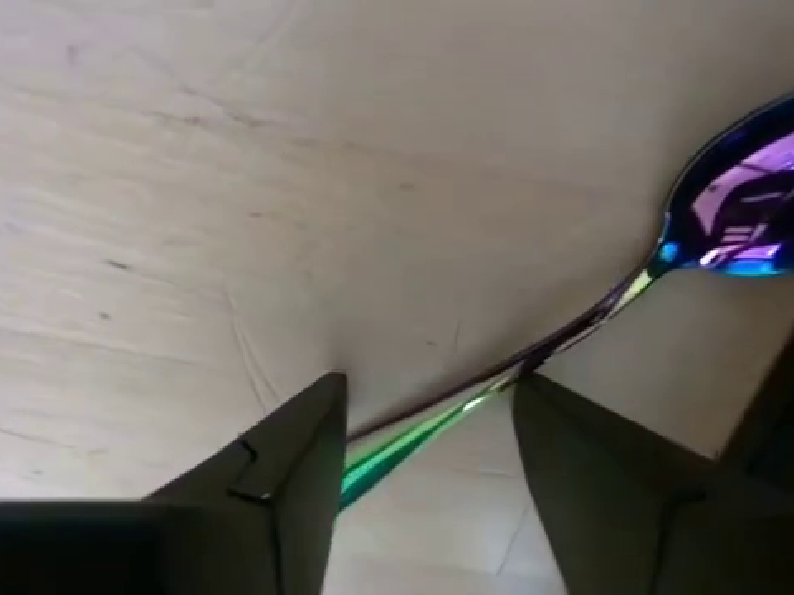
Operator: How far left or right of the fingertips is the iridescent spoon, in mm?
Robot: 50 to the right
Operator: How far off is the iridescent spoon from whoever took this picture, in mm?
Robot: 77
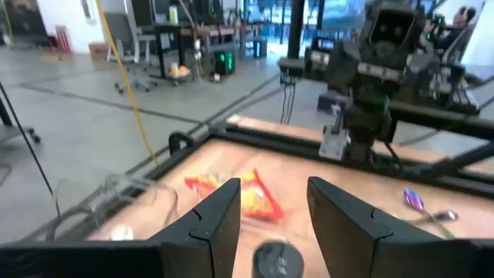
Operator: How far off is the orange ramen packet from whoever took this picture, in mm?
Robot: 399
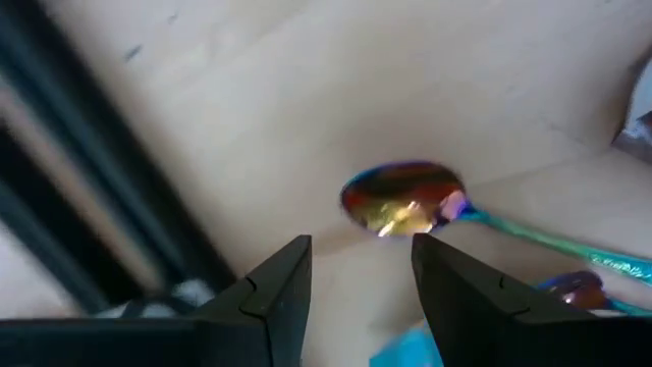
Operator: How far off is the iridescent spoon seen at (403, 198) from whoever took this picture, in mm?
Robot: 119
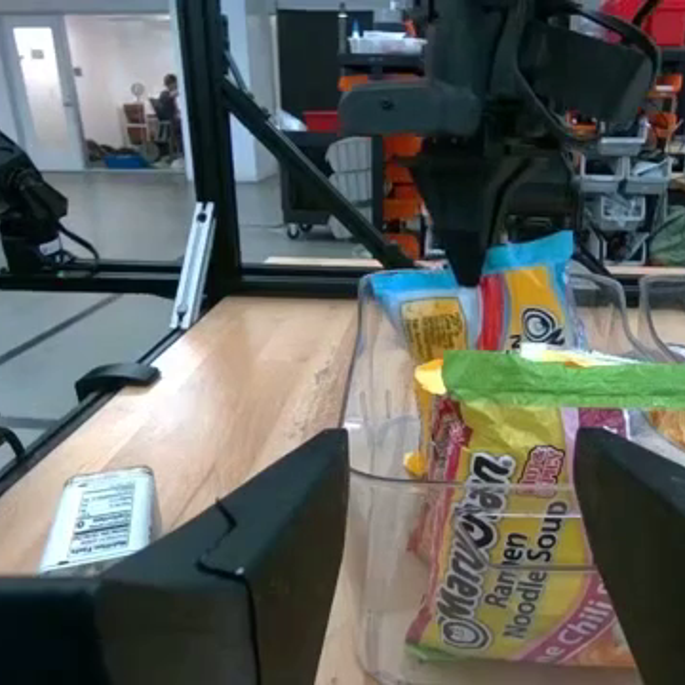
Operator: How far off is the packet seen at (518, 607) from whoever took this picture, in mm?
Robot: 214
